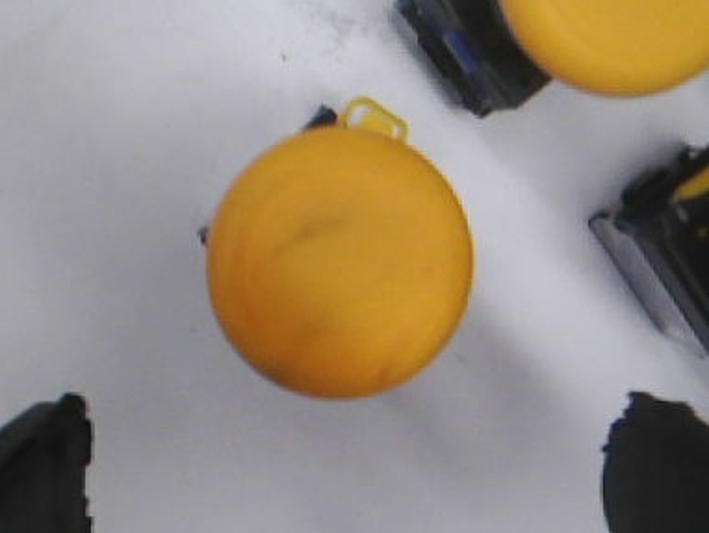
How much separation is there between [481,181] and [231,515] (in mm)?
95

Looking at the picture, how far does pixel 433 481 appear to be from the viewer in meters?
0.21

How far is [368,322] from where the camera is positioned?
0.421 ft

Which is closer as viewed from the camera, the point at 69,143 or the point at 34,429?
the point at 34,429

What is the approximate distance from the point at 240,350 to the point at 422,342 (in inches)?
1.02

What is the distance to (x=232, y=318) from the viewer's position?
128 mm

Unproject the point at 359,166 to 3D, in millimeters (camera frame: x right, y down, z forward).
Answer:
(1, -14, 125)

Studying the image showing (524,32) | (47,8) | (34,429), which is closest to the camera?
(34,429)

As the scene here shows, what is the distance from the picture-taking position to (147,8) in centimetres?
19.0

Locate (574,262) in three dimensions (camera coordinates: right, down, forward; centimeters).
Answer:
(5.1, -0.1, 21.0)

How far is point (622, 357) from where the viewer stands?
215mm

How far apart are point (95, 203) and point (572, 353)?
0.11 metres

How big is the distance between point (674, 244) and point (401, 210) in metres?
0.07

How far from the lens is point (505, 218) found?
0.677 feet

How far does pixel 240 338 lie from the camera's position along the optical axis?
128 millimetres

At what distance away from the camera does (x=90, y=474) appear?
0.666 feet

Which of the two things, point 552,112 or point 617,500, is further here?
point 552,112

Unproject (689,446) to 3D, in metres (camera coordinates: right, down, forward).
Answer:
(0.037, 0.020, 0.102)

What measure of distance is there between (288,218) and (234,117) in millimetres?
77

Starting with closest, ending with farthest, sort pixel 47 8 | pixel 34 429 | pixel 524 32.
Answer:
pixel 34 429 < pixel 524 32 < pixel 47 8

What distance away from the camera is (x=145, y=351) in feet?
0.66

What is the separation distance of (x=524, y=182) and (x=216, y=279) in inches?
3.91
